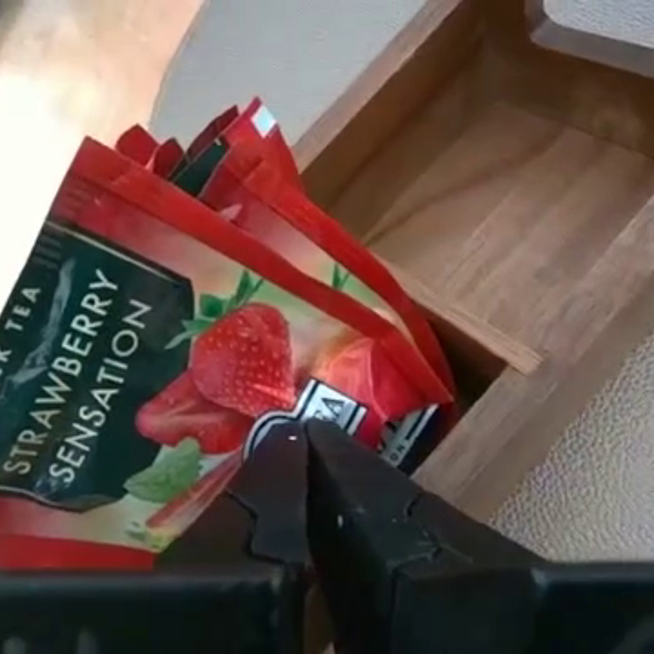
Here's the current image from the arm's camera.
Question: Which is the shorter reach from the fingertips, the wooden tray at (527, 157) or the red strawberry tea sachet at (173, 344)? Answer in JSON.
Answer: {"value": "red strawberry tea sachet"}

